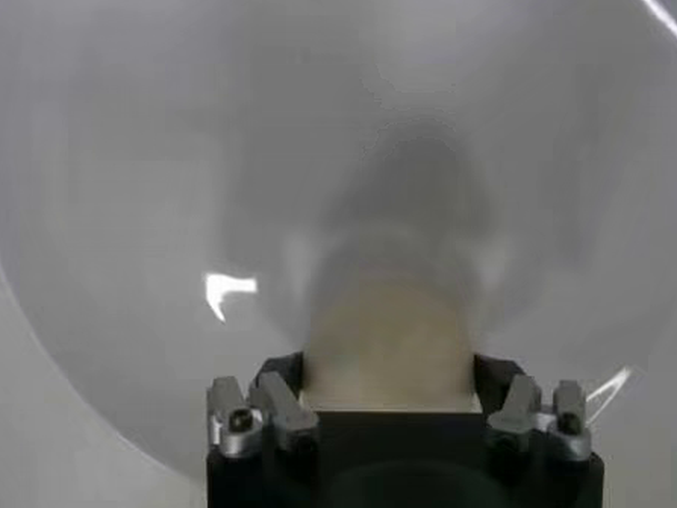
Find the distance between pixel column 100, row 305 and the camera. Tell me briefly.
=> Roughly 23.0 cm.
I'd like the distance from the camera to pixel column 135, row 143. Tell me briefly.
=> Around 22.6 cm.
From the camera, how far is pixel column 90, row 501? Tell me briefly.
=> 25.7 cm.
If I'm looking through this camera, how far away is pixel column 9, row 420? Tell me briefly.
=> It's about 25.1 cm away.
